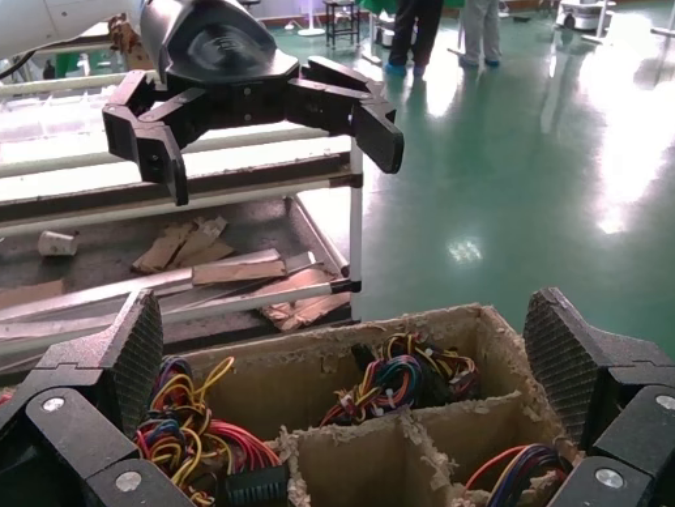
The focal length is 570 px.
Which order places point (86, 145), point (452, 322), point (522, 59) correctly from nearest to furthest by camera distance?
point (452, 322)
point (86, 145)
point (522, 59)

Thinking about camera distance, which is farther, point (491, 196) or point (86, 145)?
point (491, 196)

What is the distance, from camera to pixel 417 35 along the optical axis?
464.3 cm

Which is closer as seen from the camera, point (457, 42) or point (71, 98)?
point (71, 98)

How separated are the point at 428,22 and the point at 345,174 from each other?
3876mm

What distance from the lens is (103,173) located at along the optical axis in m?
1.095

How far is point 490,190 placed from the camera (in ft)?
9.438

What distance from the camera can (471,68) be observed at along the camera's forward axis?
4.862 meters

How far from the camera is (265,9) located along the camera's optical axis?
595.0 cm

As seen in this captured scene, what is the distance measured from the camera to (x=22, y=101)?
1.383m

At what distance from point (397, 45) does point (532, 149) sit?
1.892 metres

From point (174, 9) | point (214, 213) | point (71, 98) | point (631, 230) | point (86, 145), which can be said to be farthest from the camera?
point (631, 230)

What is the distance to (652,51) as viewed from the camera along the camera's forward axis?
17.278 feet

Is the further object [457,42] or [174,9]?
[457,42]

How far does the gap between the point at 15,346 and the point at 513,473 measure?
3.727ft

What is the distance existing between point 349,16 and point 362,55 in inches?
31.95

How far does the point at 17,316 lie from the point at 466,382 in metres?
1.193

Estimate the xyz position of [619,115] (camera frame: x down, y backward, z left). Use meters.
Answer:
(-0.889, -3.825, -1.818)

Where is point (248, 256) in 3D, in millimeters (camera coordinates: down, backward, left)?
(10, -1535, 243)

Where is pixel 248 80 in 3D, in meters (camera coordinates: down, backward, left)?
(-0.098, -0.325, 0.051)

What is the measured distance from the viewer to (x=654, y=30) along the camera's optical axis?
5960 mm

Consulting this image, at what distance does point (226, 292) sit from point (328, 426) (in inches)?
40.34

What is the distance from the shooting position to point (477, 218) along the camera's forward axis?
262.8cm
